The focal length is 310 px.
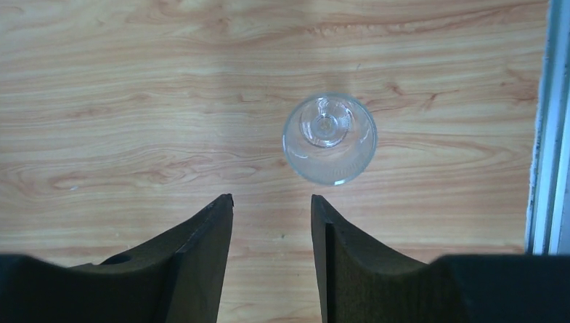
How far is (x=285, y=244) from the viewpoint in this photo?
369 mm

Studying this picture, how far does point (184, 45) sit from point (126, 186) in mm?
179

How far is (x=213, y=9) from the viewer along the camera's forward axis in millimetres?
316

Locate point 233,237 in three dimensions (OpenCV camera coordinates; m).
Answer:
(-0.062, 0.091, 0.373)

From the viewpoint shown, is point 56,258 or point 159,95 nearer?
point 159,95

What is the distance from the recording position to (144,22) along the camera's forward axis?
32.4cm

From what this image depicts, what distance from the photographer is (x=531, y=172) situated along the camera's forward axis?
32.5 centimetres

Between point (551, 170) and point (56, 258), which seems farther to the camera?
point (56, 258)

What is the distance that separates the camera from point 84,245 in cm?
39.4

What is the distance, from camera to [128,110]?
1.141ft

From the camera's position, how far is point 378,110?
1.065 feet

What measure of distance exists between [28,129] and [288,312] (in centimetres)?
38.3

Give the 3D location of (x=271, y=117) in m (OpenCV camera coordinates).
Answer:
(-0.014, -0.047, 0.336)

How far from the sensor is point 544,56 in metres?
0.300

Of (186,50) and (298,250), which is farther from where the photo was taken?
(298,250)

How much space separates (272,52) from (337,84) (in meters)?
0.074

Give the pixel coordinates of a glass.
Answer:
[330,138]

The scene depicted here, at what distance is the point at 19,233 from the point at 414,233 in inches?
19.40
